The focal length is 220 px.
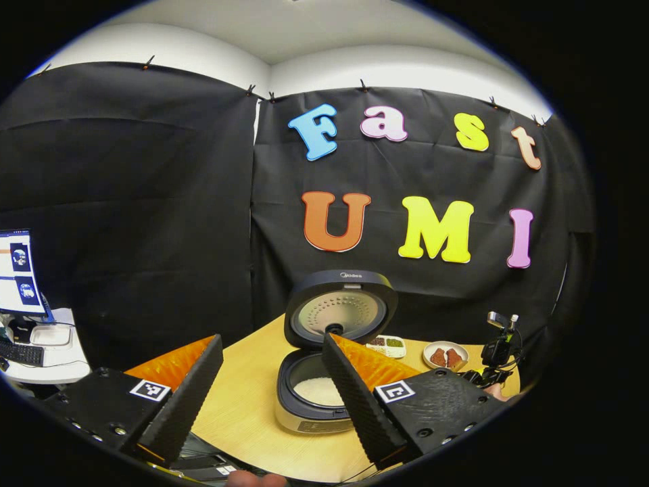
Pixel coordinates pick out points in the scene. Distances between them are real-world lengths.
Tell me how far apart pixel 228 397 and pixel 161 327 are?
58.9 cm

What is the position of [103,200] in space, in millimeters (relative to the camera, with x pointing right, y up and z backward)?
(-733, 177, -427)

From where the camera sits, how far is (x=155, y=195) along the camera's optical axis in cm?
61.1

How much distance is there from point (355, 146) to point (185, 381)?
103.4 centimetres

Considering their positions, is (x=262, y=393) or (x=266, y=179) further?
(x=266, y=179)

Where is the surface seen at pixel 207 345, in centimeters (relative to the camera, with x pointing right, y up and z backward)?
(-7.2, -7.5, -10.9)

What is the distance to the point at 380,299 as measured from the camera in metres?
0.37

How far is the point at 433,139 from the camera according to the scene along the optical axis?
2.511 ft

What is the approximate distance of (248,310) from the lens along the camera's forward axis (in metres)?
1.10

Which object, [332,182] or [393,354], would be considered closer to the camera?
[393,354]

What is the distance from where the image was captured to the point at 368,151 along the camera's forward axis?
2.895 ft

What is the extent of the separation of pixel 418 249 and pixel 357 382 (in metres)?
0.86

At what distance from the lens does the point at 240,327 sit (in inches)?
41.84

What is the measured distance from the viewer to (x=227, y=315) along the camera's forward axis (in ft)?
3.22

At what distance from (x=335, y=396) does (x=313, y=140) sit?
1.12 meters

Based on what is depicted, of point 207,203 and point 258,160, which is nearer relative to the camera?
point 207,203

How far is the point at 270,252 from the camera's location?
3.432 feet

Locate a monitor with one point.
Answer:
(2,270)
